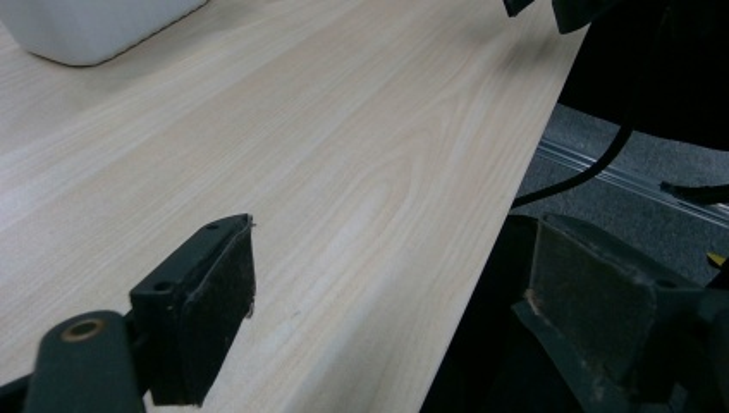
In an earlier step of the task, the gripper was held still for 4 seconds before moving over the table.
For my depth test, please say which of the spot located at (95, 30) and the point at (303, 362) is the farther object.
Answer:
The spot located at (95, 30) is more distant.
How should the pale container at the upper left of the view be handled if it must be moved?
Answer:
Grip it gently by its sides and keep it level while moving it away from the table edge.
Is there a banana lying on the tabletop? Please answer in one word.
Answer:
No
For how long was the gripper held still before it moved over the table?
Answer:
The gripper was held still for 4 seconds.
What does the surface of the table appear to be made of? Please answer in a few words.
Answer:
Light wood or wood-effect laminate
